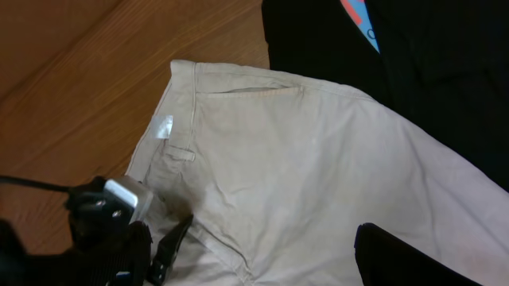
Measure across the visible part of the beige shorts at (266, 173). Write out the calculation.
Actual size ≈ 47.0 cm
Endpoints: (127, 172), (483, 175)
Size in pixels = √((483 - 127)² + (175 - 172)²) = 356 px
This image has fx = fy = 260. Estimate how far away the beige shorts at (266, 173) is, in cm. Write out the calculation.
Depth = focal length · actual size / size in pixels = 260 · 47.0 / 356 = 34.3 cm
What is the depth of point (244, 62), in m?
0.371
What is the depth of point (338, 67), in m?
0.320
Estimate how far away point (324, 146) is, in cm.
32.6
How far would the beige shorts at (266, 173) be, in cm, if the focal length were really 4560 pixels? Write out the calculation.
Depth = focal length · actual size / size in pixels = 4560 · 47.0 / 356 = 602.0 cm
